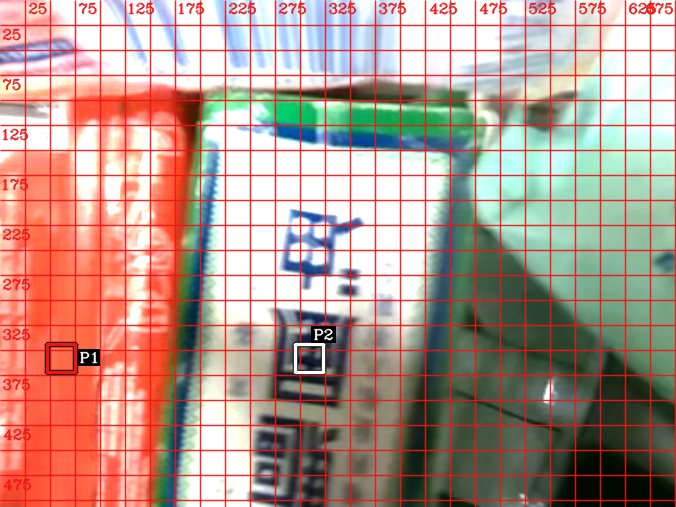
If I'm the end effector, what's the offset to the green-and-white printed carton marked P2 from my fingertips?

right by 0.5 centimeters, up by 3.8 centimeters, back by 2.1 centimeters

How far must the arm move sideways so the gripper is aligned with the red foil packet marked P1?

left by 2.5 centimeters

